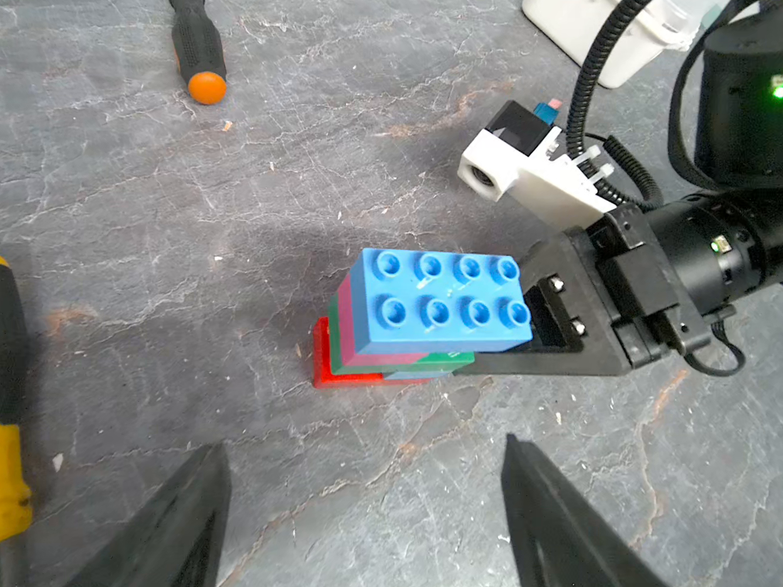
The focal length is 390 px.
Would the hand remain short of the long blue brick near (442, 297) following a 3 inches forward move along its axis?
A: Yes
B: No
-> B
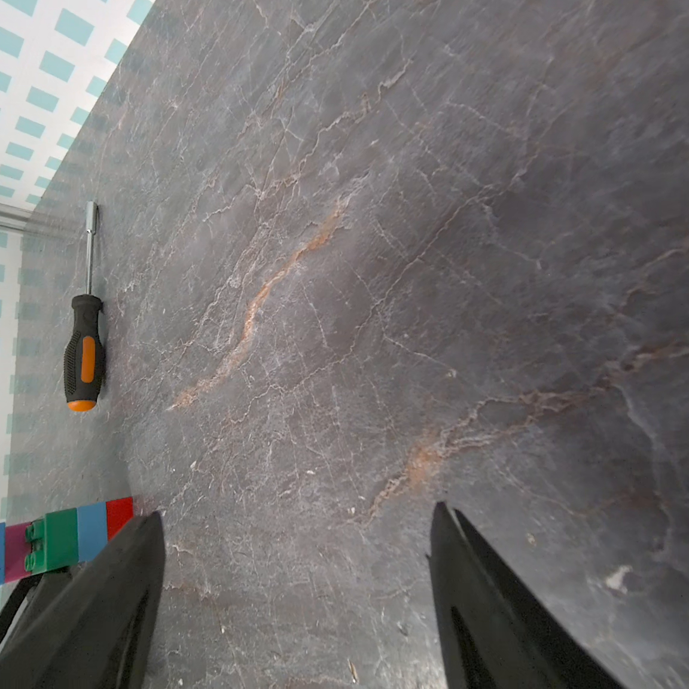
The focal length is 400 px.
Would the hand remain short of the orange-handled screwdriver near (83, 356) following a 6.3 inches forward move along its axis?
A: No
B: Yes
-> B
